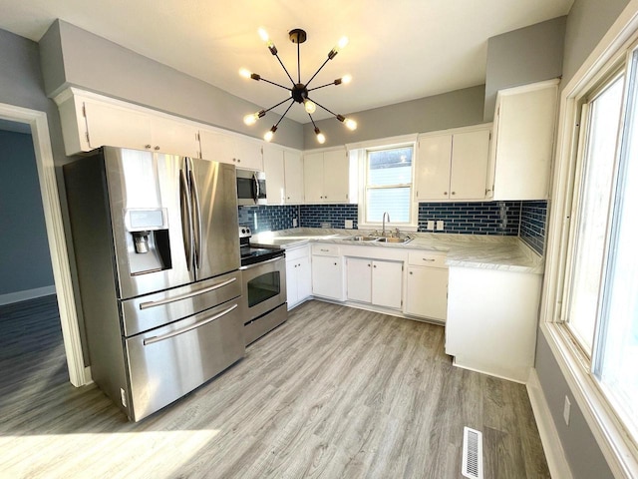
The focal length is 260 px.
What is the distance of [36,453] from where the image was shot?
154 centimetres

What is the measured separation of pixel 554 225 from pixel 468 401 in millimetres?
1337

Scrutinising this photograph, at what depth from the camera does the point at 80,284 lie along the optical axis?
2.07 m

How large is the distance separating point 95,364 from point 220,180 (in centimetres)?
176

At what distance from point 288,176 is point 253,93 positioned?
1.21 metres

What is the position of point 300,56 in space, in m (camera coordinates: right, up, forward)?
(-0.15, 1.53, 2.19)

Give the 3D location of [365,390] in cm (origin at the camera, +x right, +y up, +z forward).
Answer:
(35, -116, 201)

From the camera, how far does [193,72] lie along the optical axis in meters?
2.40

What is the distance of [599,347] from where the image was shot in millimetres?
1159

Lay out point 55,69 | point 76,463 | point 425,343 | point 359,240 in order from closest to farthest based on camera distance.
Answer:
point 76,463
point 55,69
point 425,343
point 359,240

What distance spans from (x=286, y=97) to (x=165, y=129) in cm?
136

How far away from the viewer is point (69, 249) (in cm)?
204

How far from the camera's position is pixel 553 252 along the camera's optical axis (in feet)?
5.60

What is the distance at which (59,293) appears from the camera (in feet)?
6.75

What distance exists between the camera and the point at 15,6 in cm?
157

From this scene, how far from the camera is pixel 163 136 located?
2332mm

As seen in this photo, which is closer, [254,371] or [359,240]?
[254,371]

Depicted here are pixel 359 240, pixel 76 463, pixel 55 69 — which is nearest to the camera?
pixel 76 463

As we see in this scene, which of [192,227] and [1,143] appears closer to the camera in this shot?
[192,227]

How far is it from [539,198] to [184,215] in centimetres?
254

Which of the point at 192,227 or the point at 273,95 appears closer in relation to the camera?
the point at 192,227

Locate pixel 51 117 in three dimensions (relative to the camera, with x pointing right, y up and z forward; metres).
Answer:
(-1.98, 0.90, 1.94)

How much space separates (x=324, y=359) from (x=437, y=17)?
2.77 meters
